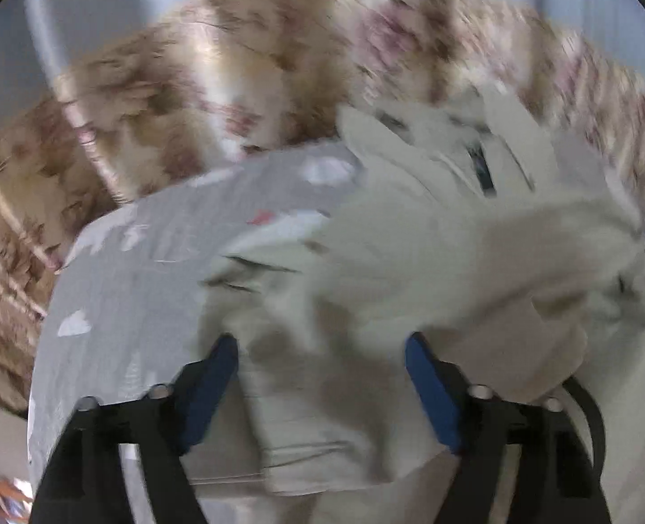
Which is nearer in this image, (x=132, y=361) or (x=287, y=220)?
(x=132, y=361)

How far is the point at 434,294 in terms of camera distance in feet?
0.538

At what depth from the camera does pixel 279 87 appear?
327 mm

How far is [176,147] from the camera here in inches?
15.56

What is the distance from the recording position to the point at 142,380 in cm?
17.7

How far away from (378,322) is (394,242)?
59 millimetres

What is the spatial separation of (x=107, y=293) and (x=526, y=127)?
1.647 ft

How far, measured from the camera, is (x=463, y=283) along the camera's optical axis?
0.537ft

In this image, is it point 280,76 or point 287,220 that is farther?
point 280,76

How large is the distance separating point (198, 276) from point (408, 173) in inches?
8.55

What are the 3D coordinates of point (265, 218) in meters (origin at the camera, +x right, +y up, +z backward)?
(-0.058, 0.045, -0.275)

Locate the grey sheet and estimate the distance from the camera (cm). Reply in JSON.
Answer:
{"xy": [140, 271], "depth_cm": 25.5}

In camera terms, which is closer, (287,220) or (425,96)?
(287,220)

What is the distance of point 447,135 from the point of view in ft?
0.953

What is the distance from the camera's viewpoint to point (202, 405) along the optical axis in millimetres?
76

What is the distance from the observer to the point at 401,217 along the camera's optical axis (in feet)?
0.680

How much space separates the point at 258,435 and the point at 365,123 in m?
0.342

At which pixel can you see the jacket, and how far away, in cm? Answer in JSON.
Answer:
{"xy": [408, 257], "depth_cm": 18.3}

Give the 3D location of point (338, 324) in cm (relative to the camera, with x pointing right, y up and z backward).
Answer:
(1.0, -4.0, -17.3)
